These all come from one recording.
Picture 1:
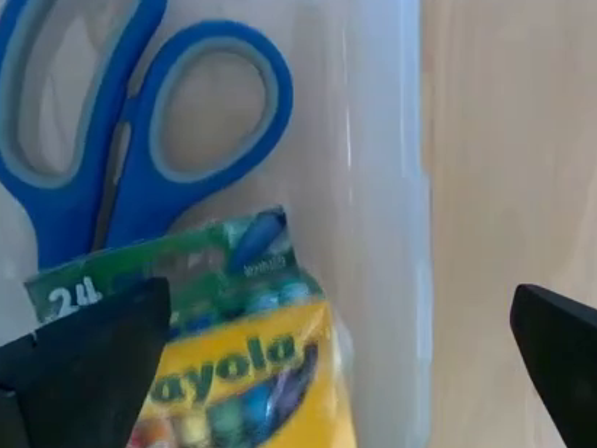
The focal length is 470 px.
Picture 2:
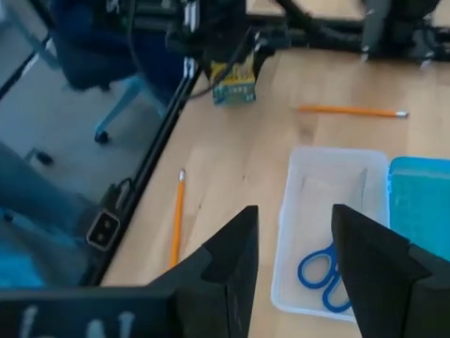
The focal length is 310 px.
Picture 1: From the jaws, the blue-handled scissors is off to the left as seen in the photo.
